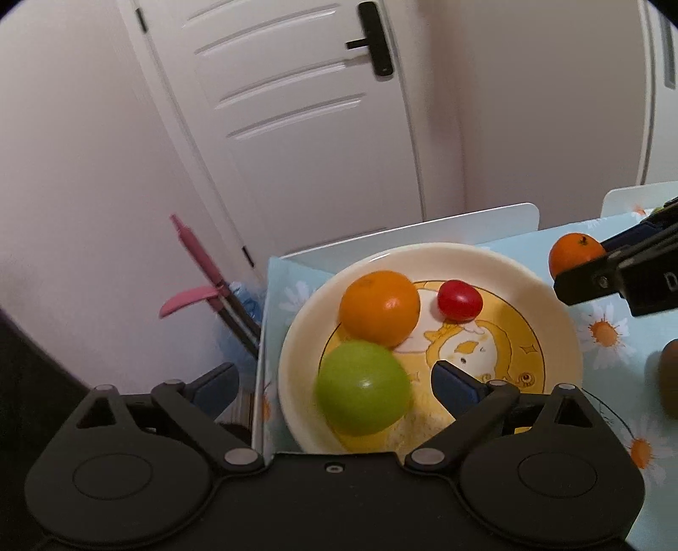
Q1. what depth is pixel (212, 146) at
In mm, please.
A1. 984 mm.

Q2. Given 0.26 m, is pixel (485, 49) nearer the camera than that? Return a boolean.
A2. False

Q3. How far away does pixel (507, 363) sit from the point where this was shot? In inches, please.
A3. 7.5 in.

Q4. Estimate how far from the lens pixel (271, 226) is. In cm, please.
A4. 124.1 cm.

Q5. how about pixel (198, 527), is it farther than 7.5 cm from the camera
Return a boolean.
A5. False

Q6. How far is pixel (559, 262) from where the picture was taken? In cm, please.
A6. 13.6 cm.

